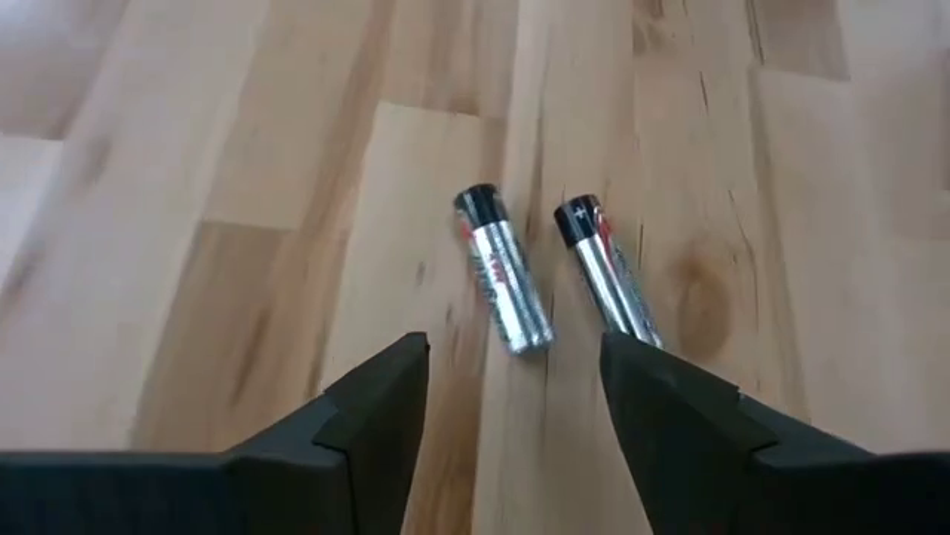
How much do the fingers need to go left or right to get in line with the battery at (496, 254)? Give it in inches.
left 0.2
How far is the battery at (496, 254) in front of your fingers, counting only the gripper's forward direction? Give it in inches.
1.2
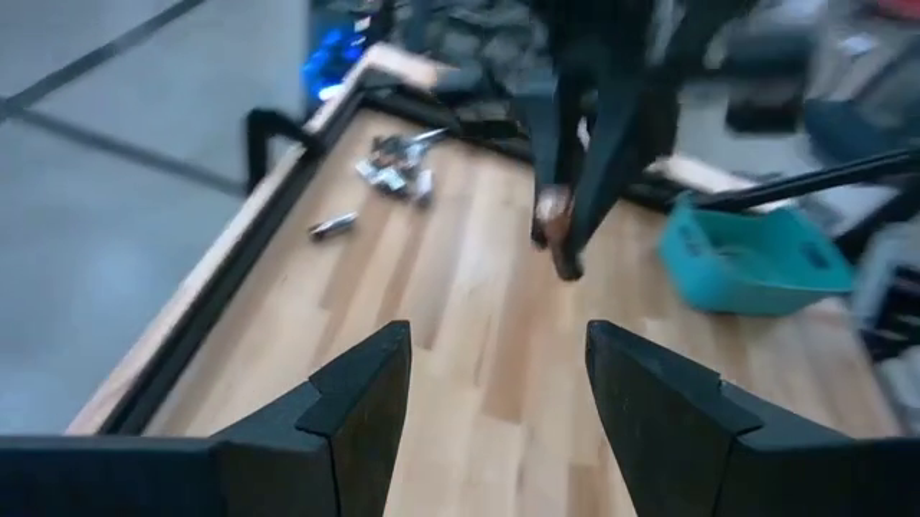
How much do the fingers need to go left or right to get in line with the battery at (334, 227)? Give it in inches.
left 5.7
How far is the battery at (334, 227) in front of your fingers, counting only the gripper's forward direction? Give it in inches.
14.4
